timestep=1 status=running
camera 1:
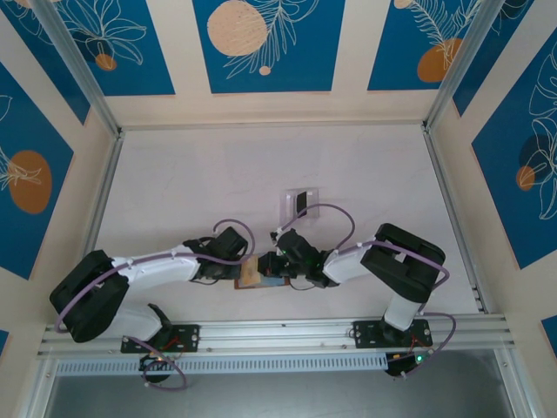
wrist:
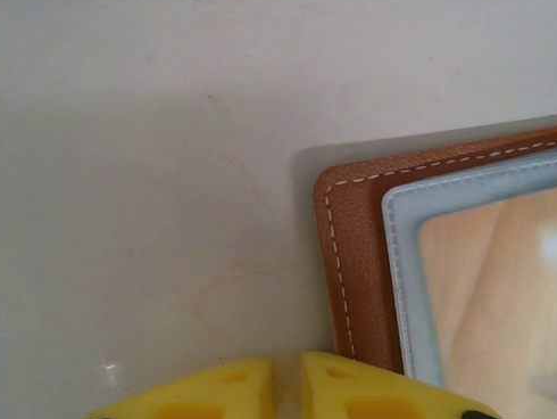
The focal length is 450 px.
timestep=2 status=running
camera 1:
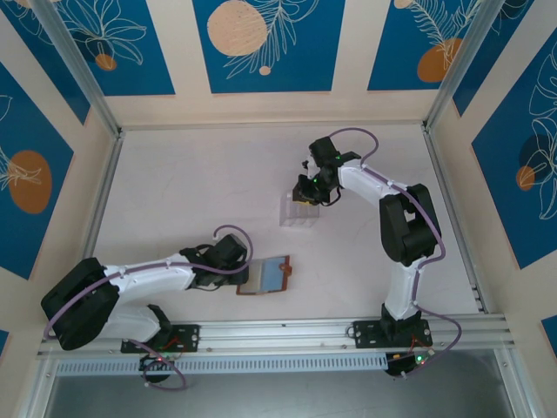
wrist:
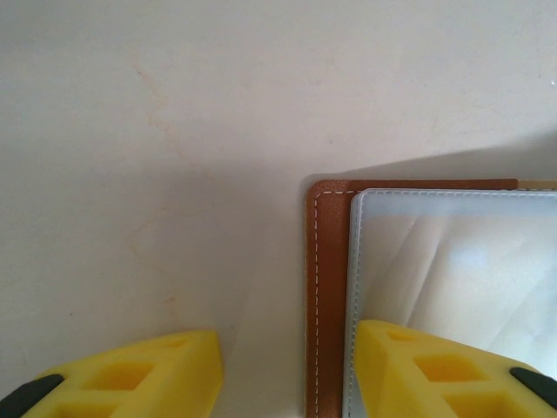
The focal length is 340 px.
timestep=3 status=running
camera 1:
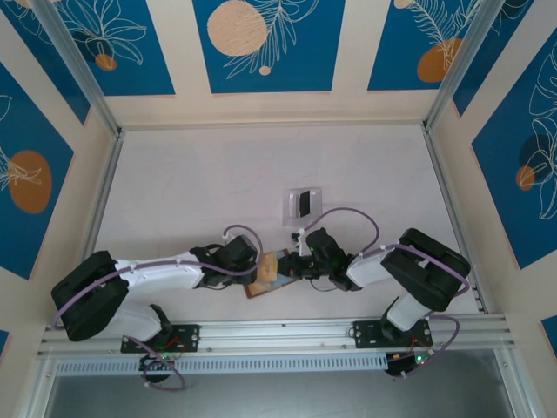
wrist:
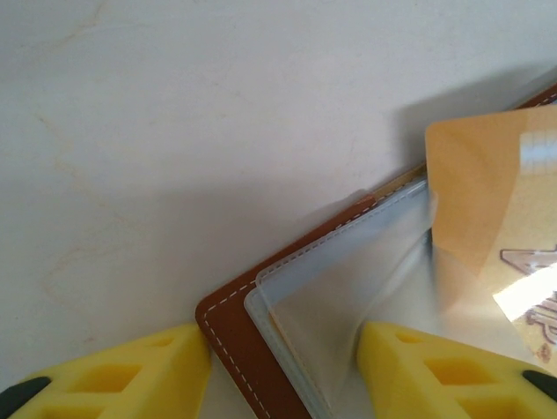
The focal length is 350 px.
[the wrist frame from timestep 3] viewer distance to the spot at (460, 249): 0.094 metres
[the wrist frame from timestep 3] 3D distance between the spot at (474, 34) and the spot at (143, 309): 0.119 metres
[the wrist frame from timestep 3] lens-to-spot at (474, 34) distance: 0.099 metres
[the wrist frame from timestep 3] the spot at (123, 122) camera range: 0.084 metres
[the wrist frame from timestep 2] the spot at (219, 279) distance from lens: 0.084 metres
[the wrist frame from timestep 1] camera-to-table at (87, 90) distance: 0.072 metres
